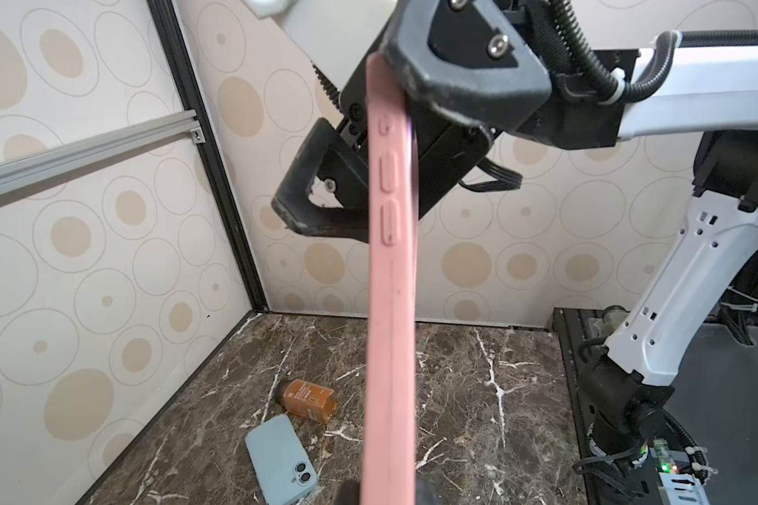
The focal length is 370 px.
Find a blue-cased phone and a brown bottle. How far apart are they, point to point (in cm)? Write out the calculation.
Blue-cased phone: pixel (281, 464), depth: about 55.4 cm
Brown bottle: pixel (307, 400), depth: about 60.7 cm
Offset across the image: about 7.9 cm
Depth offset = 60.7 - 55.4 = 5.3 cm
Straight-line distance = sqrt(offset across the image^2 + depth offset^2) = sqrt(7.9^2 + 5.3^2) = 9.5 cm
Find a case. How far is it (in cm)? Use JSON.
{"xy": [390, 329], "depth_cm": 8.2}
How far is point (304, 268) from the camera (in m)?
0.914
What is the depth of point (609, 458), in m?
0.478
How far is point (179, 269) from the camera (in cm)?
76.9
